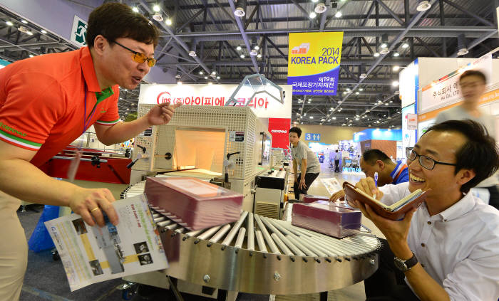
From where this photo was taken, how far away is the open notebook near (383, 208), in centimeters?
68.5
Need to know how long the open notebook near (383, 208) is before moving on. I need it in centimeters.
19.4
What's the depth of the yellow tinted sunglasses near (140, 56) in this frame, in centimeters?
83.4
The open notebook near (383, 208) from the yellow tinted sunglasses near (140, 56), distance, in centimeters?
85.8
